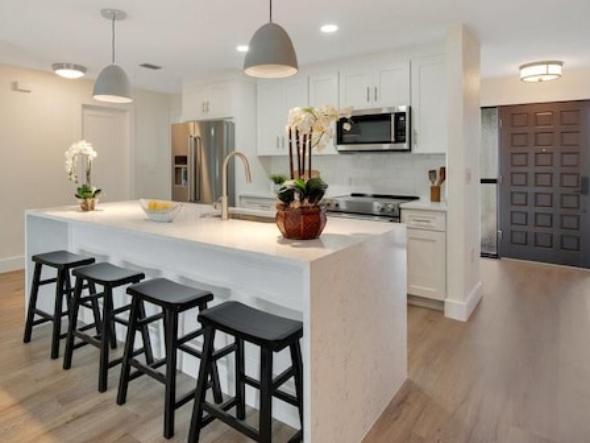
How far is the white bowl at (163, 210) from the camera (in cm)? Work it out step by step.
Edge pixels: (140, 205), (181, 210)
Physical span ≈ 24.5 cm
Span in the image = sqrt((181 - 140)^2 + (210 - 205)^2) = 41 px
Focal length ≈ 410 px
Depth = focal length * physical span / span in the image = 410 * 24.5 / 41 = 245.0 cm
